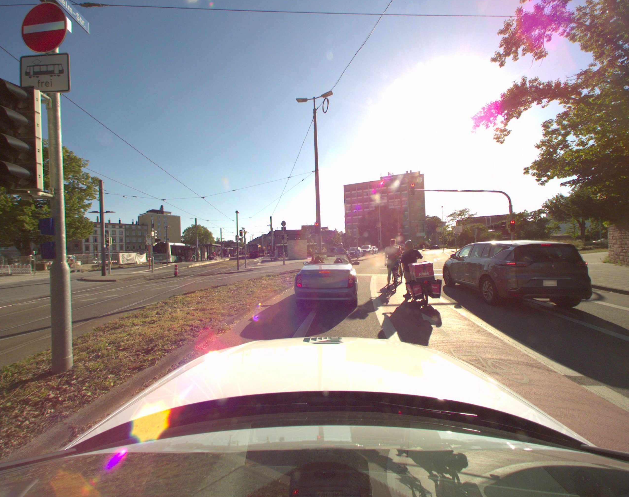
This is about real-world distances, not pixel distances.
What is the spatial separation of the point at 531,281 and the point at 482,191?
1400cm

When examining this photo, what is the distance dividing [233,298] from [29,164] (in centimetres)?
500

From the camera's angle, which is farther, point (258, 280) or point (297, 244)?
point (297, 244)

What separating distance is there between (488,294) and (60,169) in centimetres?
844

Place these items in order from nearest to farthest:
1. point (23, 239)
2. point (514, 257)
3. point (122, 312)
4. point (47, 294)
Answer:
point (514, 257), point (122, 312), point (47, 294), point (23, 239)

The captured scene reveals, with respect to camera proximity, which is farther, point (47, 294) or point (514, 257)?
point (47, 294)

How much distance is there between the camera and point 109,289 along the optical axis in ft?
37.8

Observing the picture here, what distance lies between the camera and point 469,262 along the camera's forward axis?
7.25m

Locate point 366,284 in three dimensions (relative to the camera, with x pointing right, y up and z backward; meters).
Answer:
(2.13, -1.44, -9.63)

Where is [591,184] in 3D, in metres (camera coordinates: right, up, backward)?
(14.06, 3.23, -11.76)

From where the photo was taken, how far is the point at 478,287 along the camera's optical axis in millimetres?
6594

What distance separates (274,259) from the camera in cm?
3480

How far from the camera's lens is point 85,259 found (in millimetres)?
68369

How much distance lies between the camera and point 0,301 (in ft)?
30.4

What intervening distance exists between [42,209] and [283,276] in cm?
4957

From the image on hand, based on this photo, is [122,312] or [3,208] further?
[3,208]

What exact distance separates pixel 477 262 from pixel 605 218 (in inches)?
530

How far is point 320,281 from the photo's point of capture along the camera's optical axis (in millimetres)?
6051

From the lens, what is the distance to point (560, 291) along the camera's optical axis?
16.6 feet

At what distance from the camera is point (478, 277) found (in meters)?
6.60

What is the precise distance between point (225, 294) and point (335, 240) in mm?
47296

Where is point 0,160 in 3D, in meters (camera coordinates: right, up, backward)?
(-3.51, 0.97, -2.72)

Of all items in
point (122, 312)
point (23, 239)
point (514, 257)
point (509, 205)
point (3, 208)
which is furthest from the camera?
point (23, 239)
